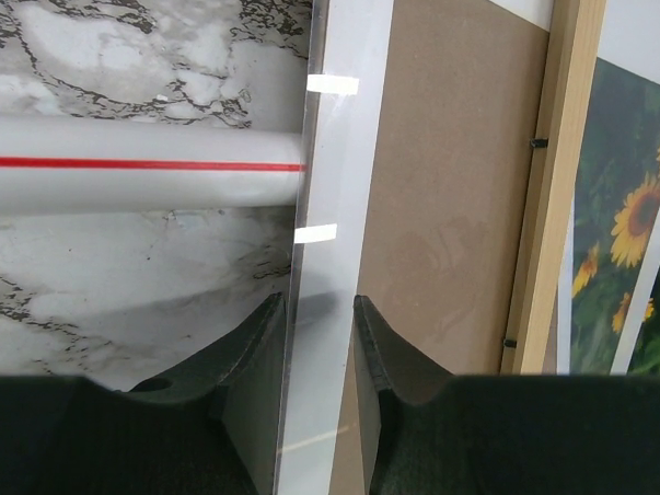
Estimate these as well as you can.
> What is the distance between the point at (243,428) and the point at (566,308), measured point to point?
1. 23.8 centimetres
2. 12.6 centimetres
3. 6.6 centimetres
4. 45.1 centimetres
1. 23.8 centimetres
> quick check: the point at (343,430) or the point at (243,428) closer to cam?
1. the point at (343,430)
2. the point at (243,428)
2. the point at (243,428)
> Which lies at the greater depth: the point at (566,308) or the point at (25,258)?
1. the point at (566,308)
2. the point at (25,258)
1. the point at (566,308)
